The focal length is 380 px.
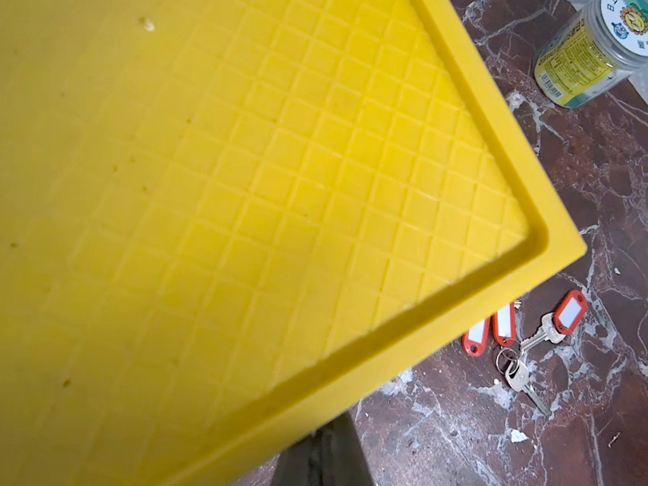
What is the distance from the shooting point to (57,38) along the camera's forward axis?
89 mm

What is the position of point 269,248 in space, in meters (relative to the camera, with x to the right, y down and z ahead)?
(-0.013, 0.001, 0.092)

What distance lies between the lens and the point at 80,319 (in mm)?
80

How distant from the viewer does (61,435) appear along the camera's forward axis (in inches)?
2.97

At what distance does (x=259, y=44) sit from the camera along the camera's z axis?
4.01 inches

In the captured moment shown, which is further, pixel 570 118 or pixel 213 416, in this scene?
pixel 570 118

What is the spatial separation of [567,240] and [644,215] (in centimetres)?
43.6

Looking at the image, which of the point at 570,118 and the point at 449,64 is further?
the point at 570,118

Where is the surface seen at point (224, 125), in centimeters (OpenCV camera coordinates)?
(-2.5, -2.8, 9.5)

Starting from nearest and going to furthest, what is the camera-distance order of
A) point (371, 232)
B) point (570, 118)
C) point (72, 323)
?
point (72, 323) < point (371, 232) < point (570, 118)

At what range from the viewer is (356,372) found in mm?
90

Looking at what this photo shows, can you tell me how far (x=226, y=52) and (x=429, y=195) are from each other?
66 mm

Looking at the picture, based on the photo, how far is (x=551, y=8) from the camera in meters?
0.47

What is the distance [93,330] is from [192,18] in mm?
76

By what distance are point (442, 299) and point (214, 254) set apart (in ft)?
0.19

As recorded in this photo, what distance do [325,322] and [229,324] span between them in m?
0.02

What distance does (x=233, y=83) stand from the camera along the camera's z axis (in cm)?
9.8

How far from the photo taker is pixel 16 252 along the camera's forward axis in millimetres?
79

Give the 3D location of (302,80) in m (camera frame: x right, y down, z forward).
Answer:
(-0.006, -0.042, 0.103)

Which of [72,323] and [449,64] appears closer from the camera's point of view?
[72,323]

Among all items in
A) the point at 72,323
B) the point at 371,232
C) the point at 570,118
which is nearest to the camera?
the point at 72,323

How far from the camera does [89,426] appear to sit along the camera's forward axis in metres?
0.08
